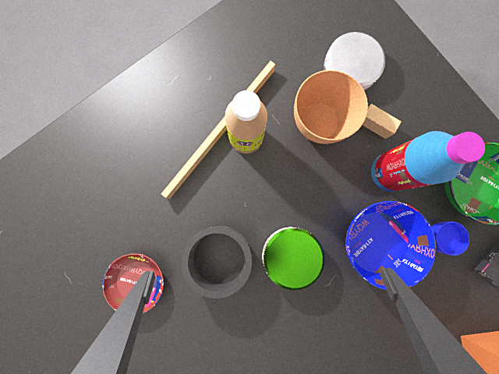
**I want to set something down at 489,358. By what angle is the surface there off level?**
90 degrees

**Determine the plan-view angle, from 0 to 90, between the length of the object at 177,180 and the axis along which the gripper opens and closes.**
51 degrees

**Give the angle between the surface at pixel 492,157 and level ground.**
61 degrees

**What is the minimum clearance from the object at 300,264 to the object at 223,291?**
0.016 metres

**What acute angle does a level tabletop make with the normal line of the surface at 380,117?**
90 degrees

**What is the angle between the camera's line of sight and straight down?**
6 degrees

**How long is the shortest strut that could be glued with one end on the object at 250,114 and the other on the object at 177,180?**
0.004 metres

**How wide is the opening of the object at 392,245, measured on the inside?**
0.115 metres

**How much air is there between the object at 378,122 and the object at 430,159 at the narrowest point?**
0.021 metres

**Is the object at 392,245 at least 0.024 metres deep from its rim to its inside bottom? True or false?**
true

